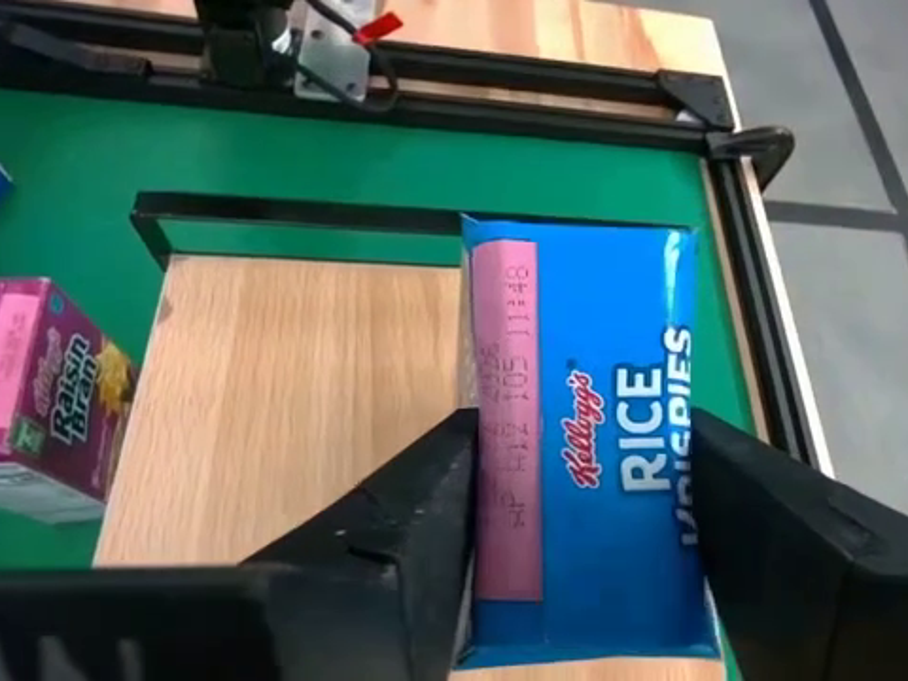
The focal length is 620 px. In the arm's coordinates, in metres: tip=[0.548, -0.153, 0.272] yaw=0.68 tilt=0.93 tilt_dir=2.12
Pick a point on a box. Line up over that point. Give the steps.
Box: pixel (19, 394)
Going straight down, the gripper lands at: (592, 442)
Error right in the picture ≈ -0.178 m
Error up in the picture ≈ 0.058 m
Picture right, in the arm's axes = (cos(yaw), sin(yaw)) = (cos(0.68), sin(0.68)) = (0.778, 0.629)
Picture up, in the arm's axes = (-sin(yaw), cos(yaw)) = (-0.629, 0.778)
Move = error right × picture right + error up × picture up = -0.178 × (0.778, 0.629) + 0.058 × (-0.629, 0.778) = (-0.175, -0.067) m
Target = tip + move = (0.548, -0.153) + (-0.175, -0.067) = (0.373, -0.220) m
Length of the move = √((-0.175)² + (-0.067)²) = 0.187 m
Lined up already (within 0.02 m)? 0.187 ≥ 0.02, so no
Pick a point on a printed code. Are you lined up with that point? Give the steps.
Printed code: pixel (500, 471)
Going straight down, the gripper lands at: (592, 442)
Error right in the picture ≈ -0.017 m
Error up in the picture ≈ -0.010 m
Picture right, in the arm's axes = (cos(yaw), sin(yaw)) = (cos(0.68), sin(0.68)) = (0.778, 0.629)
Picture up, in the arm's axes = (-sin(yaw), cos(yaw)) = (-0.629, 0.778)
Move = error right × picture right + error up × picture up = -0.017 × (0.778, 0.629) + (-0.010) × (-0.629, 0.778) = (-0.007, -0.018) m
Target = tip + move = (0.548, -0.153) + (-0.007, -0.018) = (0.541, -0.171) m
Length of the move = √((-0.007)² + (-0.018)²) = 0.019 m
Lined up (within 0.02 m)? 0.019 < 0.02, so yes
